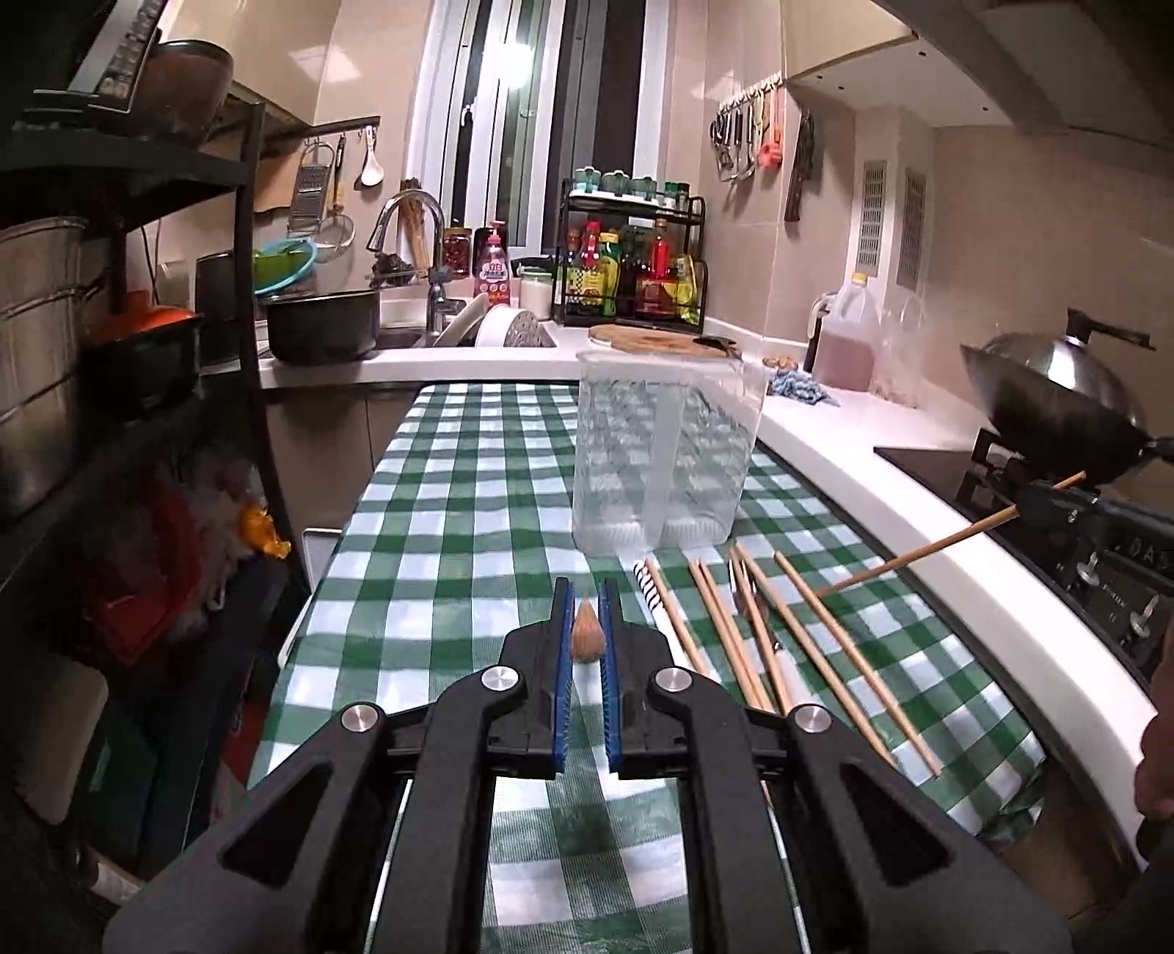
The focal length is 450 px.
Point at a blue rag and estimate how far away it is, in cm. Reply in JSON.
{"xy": [789, 382], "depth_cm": 66.8}
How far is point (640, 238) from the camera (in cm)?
114.8
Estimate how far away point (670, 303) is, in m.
1.157
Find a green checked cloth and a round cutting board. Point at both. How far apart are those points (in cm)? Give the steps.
Green checked cloth: pixel (454, 548), depth ≈ 34.9 cm
Round cutting board: pixel (625, 339), depth ≈ 91.7 cm
Gap in the image plane ≈ 39.3 cm
Depth gap = 91.7 − 34.9 = 56.8 cm
Distance = √(gap in the image plane² + depth gap²) = √(39.3² + 56.8²) = 69.1 cm
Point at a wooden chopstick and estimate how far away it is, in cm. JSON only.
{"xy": [837, 630], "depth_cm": 28.0}
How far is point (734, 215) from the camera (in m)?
0.978
